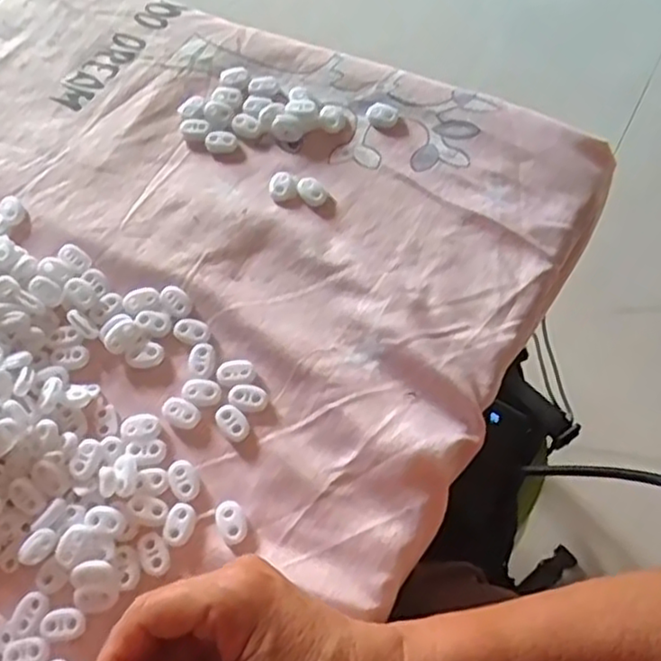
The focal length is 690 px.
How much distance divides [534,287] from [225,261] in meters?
0.19

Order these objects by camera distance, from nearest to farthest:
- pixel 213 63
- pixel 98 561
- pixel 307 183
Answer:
pixel 98 561 → pixel 307 183 → pixel 213 63

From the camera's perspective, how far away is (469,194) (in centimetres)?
45.3

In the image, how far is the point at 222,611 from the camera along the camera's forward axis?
0.937 ft

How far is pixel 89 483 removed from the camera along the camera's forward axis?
374 mm

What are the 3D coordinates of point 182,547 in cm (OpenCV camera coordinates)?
(-7.8, 11.3, 36.3)

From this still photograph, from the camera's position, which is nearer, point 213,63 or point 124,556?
point 124,556

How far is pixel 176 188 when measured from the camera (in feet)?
1.52

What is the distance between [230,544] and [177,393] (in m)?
0.09

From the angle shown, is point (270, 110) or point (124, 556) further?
point (270, 110)

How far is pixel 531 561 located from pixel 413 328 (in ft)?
1.75

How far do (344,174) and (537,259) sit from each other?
0.14 metres

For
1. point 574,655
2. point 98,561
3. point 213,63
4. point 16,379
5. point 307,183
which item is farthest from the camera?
point 213,63

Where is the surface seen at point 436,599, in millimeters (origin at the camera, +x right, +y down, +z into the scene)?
(66, 168, 434)

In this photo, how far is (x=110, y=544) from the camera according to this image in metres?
0.36

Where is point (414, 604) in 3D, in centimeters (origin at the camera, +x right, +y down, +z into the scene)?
(5.1, 16.7, 42.2)

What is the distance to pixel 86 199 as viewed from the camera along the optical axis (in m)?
0.46

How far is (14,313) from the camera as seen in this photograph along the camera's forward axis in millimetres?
405

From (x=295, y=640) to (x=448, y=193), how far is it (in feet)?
0.95

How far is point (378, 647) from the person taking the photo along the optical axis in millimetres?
298

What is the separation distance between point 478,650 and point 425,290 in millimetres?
205

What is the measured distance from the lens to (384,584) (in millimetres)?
354

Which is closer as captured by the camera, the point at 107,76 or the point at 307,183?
the point at 307,183
